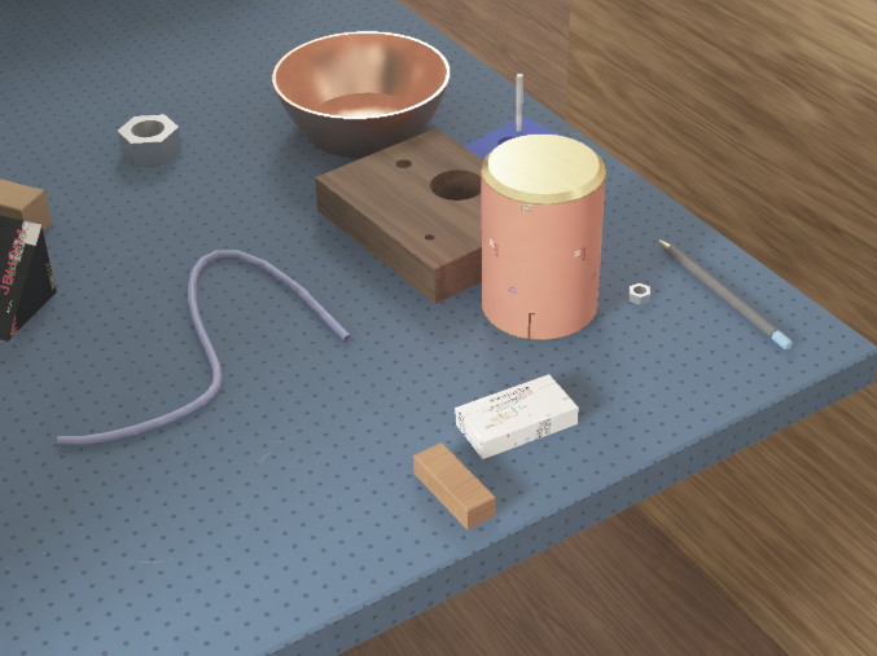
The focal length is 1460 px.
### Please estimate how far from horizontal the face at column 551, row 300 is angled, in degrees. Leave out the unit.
90

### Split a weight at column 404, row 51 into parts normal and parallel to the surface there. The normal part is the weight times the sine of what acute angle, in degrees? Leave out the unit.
18

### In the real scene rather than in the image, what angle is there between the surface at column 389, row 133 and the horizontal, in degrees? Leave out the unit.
66

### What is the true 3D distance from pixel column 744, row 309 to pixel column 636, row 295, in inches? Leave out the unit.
2.7

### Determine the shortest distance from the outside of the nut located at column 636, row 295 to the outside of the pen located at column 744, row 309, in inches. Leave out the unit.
1.4

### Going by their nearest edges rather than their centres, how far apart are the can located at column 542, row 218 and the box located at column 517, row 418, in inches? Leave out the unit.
1.7

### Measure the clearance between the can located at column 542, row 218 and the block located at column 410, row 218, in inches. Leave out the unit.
0.3

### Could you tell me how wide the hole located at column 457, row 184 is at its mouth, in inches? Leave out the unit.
1.5

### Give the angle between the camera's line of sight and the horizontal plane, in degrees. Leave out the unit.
39

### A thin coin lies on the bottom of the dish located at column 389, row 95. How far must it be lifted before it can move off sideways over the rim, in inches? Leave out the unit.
1.7

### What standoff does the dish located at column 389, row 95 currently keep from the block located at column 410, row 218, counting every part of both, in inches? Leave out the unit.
0.5

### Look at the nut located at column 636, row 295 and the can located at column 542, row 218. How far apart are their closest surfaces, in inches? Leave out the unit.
0.9

